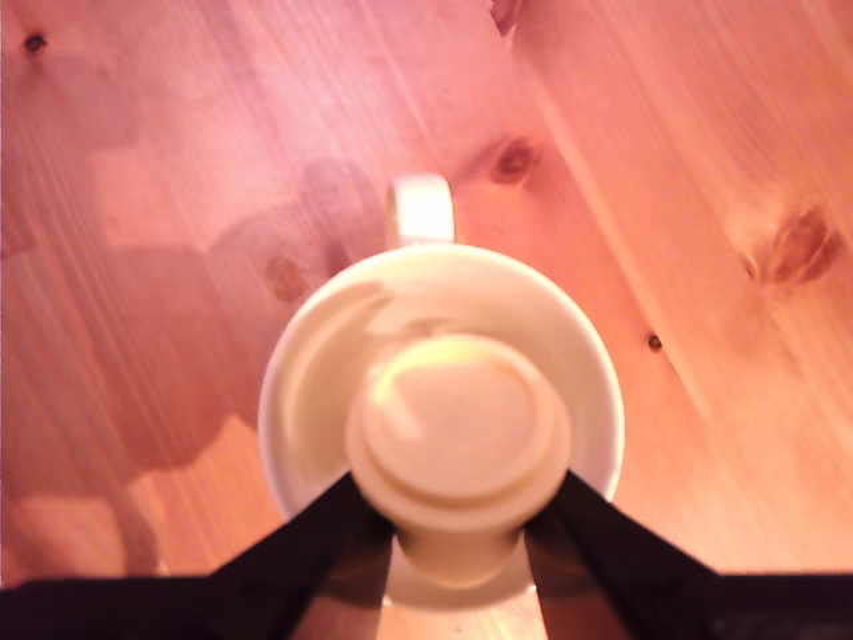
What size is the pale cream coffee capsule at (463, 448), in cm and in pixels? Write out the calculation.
True span ≈ 3.4 cm
Endpoints: (397, 351), (519, 529)
Span in pixels = sqrt((519 - 397)^2 + (529 - 351)^2) = 216 px
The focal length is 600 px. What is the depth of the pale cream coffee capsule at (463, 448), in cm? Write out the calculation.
Distance from the camera = focal length * true span / span in pixels = 600 * 3.4 / 216 = 9.4 cm
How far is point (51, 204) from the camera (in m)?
0.207
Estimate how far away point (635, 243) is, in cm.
23.3
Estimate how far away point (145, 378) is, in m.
0.202
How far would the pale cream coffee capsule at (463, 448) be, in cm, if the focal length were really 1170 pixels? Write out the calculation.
Distance from the camera = focal length * true span / span in pixels = 1170 * 3.4 / 216 = 18.4 cm
